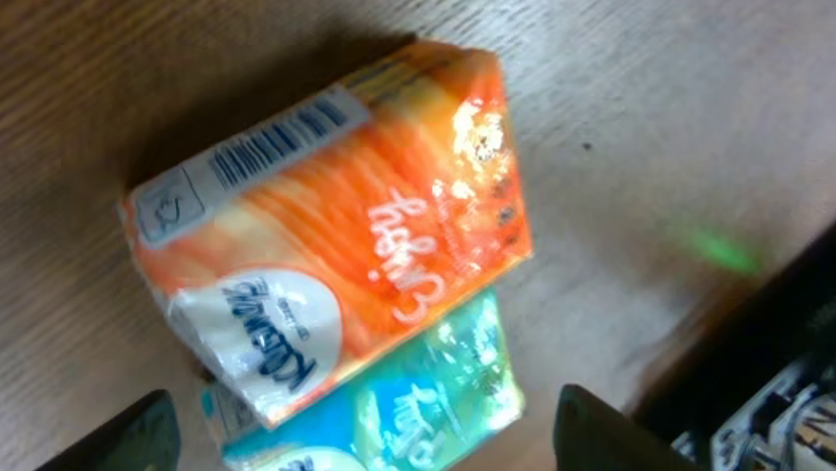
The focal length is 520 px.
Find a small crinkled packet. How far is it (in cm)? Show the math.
Position in the image: (412, 414)
Edges: (233, 470), (512, 374)
Size in the image = √((512 - 233)² + (470 - 374)²) = 295 px
Physical size ≈ 7.6 cm
Distance from the camera = focal length · physical size / size in the image = 520 · 7.6 / 295 = 13.4 cm
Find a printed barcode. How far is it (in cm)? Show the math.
Position in the image: (257, 149)
Edges: (215, 171), (338, 109)
Size in the image = √((338 - 215)² + (171 - 109)²) = 138 px
Physical size ≈ 2.6 cm
Distance from the camera = focal length · physical size / size in the image = 520 · 2.6 / 138 = 9.8 cm
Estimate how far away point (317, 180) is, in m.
0.09
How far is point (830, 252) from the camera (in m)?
0.29
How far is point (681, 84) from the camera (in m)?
0.17
